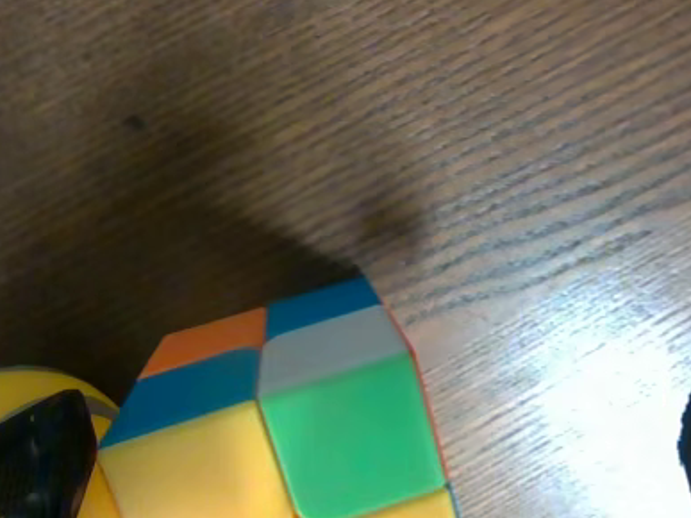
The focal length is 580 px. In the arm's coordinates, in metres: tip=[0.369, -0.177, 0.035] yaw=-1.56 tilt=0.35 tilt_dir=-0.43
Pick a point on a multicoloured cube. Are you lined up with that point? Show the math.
Multicoloured cube: pixel (288, 418)
Where the gripper would land: (370, 424)
Error right in the image ≈ -0.013 m
Error up in the image ≈ 0.006 m
Image right, in the arm's axes = (cos(yaw), sin(yaw)) = (cos(-1.56), sin(-1.56)) = (0.011, -1.000)
Image up, in the arm's axes = (-sin(yaw), cos(yaw)) = (1.000, 0.011)
Move = error right · image right + error up · image up = -0.013 · (0.011, -1.000) + 0.006 · (1.000, 0.011) = (0.006, 0.013) m
New position = tip + move = (0.369, -0.177) + (0.006, 0.013) = (0.375, -0.164) m
Length of the move = √(0.006² + 0.013²) = 0.014 m
Lined up (within 0.02 m)? 0.014 < 0.02, so yes
